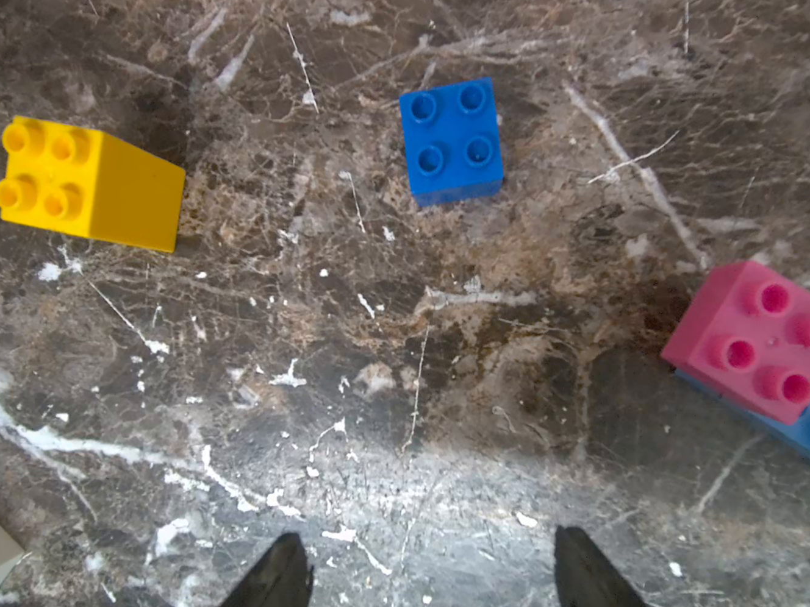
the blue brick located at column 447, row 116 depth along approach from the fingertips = 8.8 cm
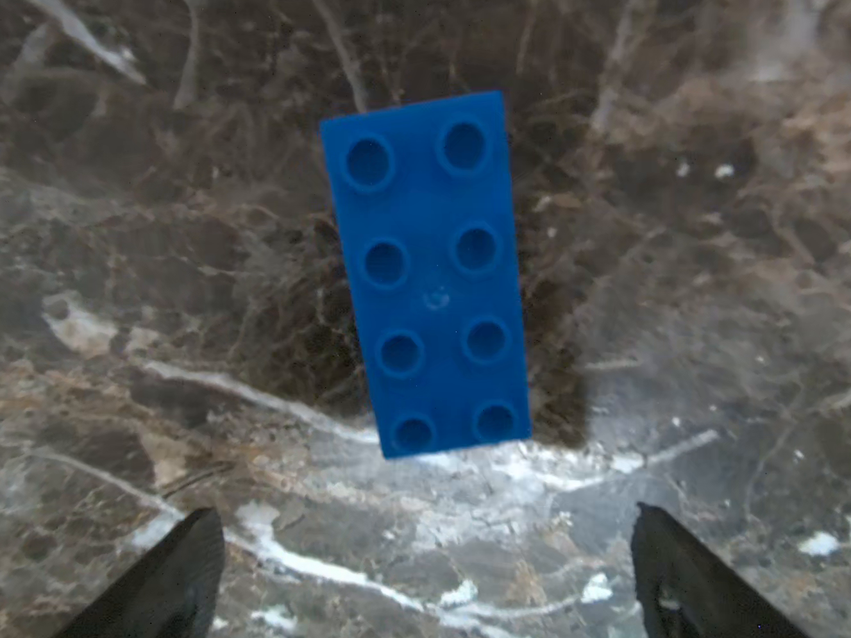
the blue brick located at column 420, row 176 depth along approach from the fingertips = 1.5 cm
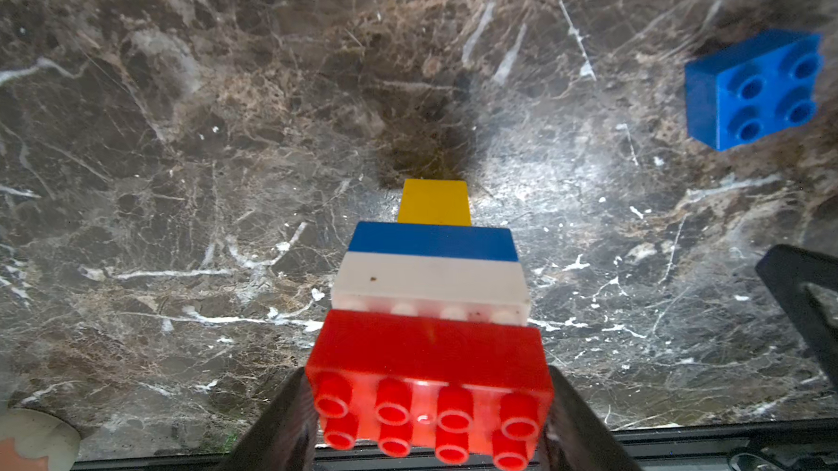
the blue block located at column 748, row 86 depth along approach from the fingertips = 6.3 cm
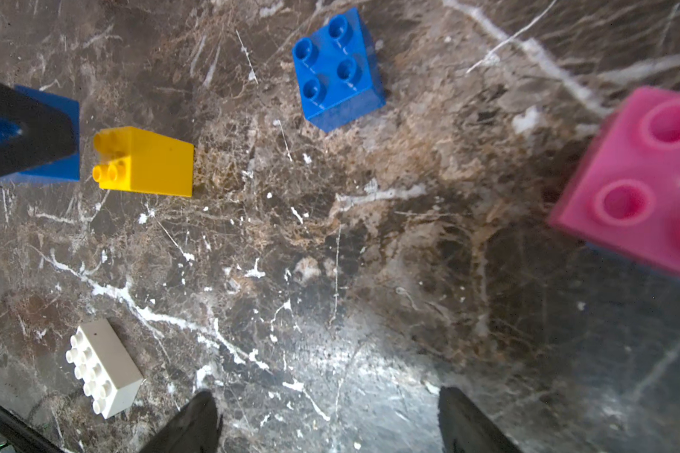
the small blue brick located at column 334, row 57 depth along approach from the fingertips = 7.3 cm
